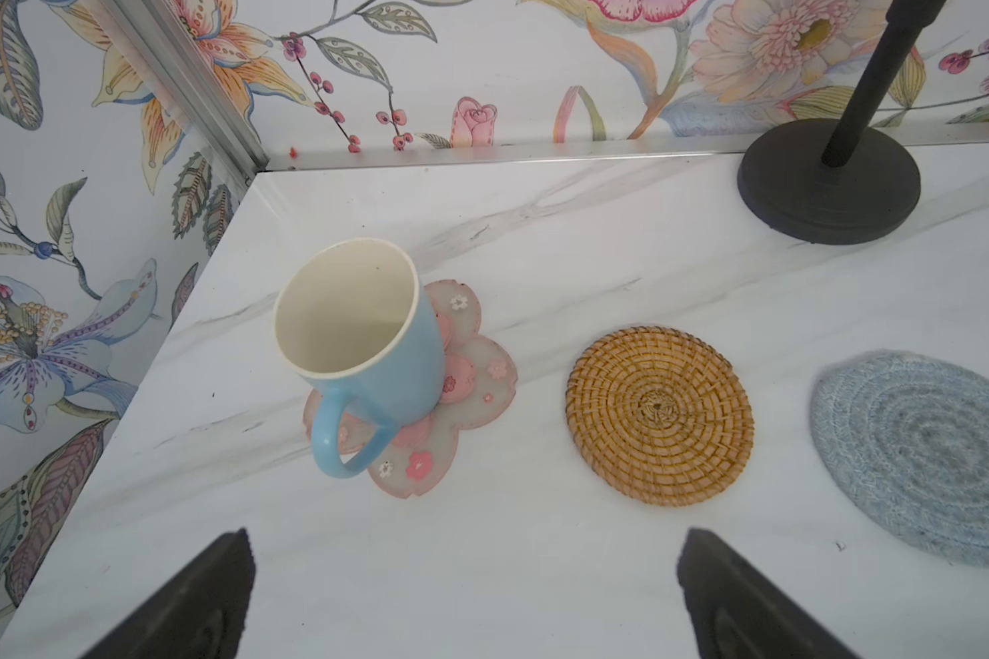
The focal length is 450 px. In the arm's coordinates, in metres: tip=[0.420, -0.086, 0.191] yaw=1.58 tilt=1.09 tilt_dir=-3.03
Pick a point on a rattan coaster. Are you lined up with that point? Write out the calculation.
Rattan coaster: pixel (659, 415)
Spot straight below the gripper: (527, 610)
Offset right in the image ≈ 0.090 m
Offset up in the image ≈ 0.092 m
Image right, in the arm's axes = (cos(yaw), sin(yaw)) = (cos(1.58), sin(1.58)) = (-0.009, 1.000)
Image up, in the arm's axes = (-sin(yaw), cos(yaw)) = (-1.000, -0.009)
Move = offset right · image right + offset up · image up = 0.090 · (-0.009, 1.000) + 0.092 · (-1.000, -0.009) = (-0.093, 0.089) m
New position = tip + move = (0.420, -0.086) + (-0.093, 0.089) = (0.327, 0.003) m
Length of the move = √((-0.093)² + 0.089²) = 0.129 m
Lined up (within 0.02 m)? 0.129 ≥ 0.02, so no
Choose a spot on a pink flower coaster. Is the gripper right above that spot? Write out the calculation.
Pink flower coaster: pixel (477, 385)
Spot straight below the gripper: (527, 610)
Offset right in the image ≈ -0.023 m
Offset up in the image ≈ 0.124 m
Image right, in the arm's axes = (cos(yaw), sin(yaw)) = (cos(1.58), sin(1.58)) = (-0.009, 1.000)
Image up, in the arm's axes = (-sin(yaw), cos(yaw)) = (-1.000, -0.009)
Move = offset right · image right + offset up · image up = -0.023 · (-0.009, 1.000) + 0.124 · (-1.000, -0.009) = (-0.124, -0.024) m
New position = tip + move = (0.420, -0.086) + (-0.124, -0.024) = (0.296, -0.110) m
Length of the move = √((-0.124)² + (-0.024)²) = 0.126 m
Lined up (within 0.02 m)? 0.126 ≥ 0.02, so no
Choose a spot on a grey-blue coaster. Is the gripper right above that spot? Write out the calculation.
Grey-blue coaster: pixel (945, 459)
Spot straight below the gripper: (527, 610)
Offset right in the image ≈ 0.224 m
Offset up in the image ≈ 0.057 m
Image right, in the arm's axes = (cos(yaw), sin(yaw)) = (cos(1.58), sin(1.58)) = (-0.009, 1.000)
Image up, in the arm's axes = (-sin(yaw), cos(yaw)) = (-1.000, -0.009)
Move = offset right · image right + offset up · image up = 0.224 · (-0.009, 1.000) + 0.057 · (-1.000, -0.009) = (-0.059, 0.223) m
New position = tip + move = (0.420, -0.086) + (-0.059, 0.223) = (0.361, 0.137) m
Length of the move = √((-0.059)² + 0.223²) = 0.231 m
Lined up (within 0.02 m)? 0.231 ≥ 0.02, so no
